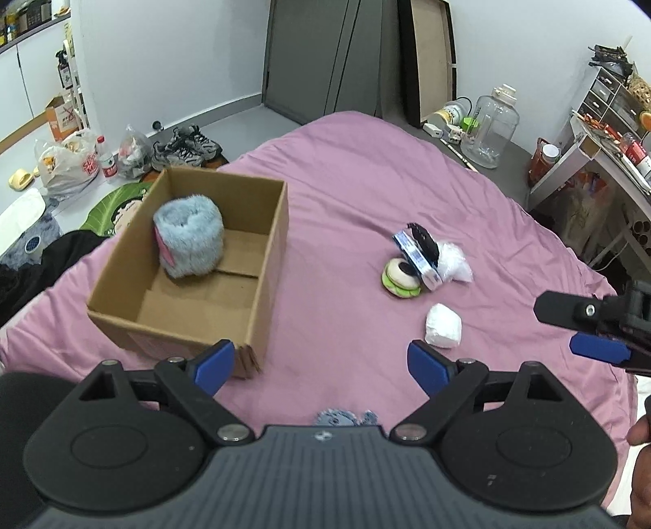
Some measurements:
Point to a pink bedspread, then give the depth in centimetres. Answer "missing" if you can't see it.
x=366, y=171, 49 cm

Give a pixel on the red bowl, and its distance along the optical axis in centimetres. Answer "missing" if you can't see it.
missing

